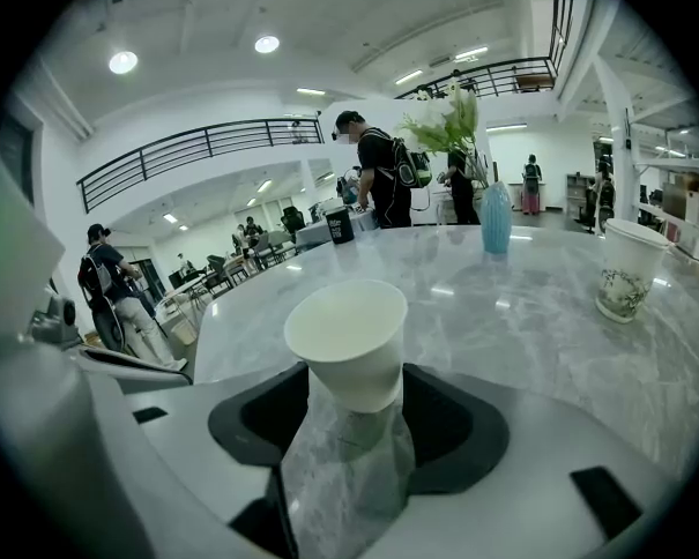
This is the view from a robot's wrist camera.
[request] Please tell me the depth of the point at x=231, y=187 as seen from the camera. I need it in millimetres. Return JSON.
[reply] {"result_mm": 3572}
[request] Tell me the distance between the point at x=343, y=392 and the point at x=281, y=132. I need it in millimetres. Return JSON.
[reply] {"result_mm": 5419}
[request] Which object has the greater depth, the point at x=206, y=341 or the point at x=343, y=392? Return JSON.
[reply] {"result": "point at x=206, y=341"}
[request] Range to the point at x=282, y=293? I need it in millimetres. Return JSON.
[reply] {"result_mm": 337}
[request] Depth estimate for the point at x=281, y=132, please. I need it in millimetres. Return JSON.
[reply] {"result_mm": 3525}
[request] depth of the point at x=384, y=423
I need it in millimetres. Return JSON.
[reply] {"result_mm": 94}
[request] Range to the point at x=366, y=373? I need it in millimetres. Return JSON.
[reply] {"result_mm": 76}
